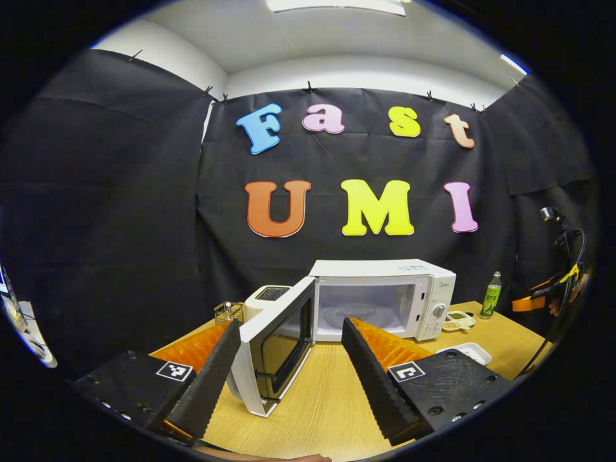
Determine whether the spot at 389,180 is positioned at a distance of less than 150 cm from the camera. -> Yes.
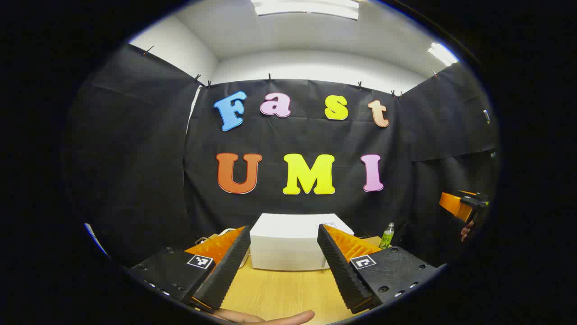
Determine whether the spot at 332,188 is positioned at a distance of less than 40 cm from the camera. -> No.
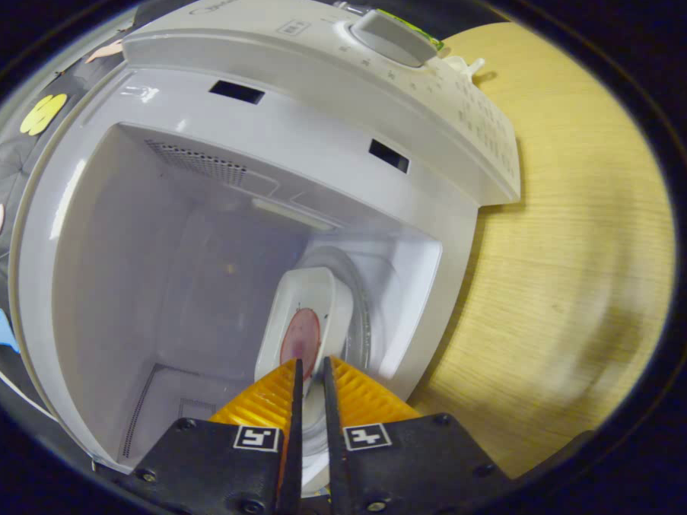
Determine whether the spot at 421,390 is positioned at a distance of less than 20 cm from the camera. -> Yes.
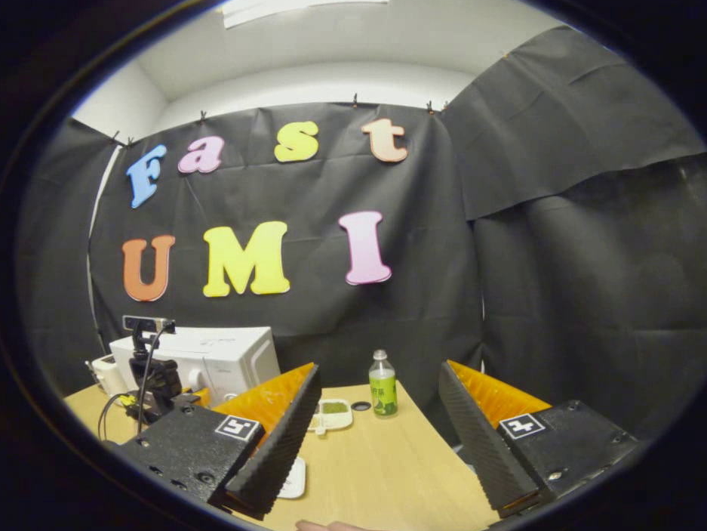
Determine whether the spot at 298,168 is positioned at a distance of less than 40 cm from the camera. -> No.
